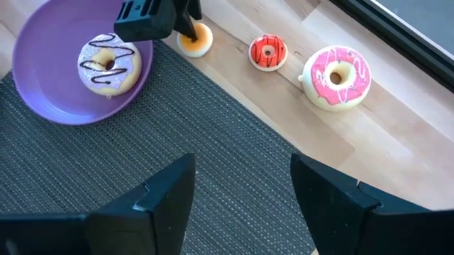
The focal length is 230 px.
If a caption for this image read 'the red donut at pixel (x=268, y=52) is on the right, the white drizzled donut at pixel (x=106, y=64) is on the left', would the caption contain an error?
No
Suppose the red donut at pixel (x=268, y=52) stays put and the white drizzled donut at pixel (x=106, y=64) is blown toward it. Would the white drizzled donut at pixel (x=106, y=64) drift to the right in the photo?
Yes
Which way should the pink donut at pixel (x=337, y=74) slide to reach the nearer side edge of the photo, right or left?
Right
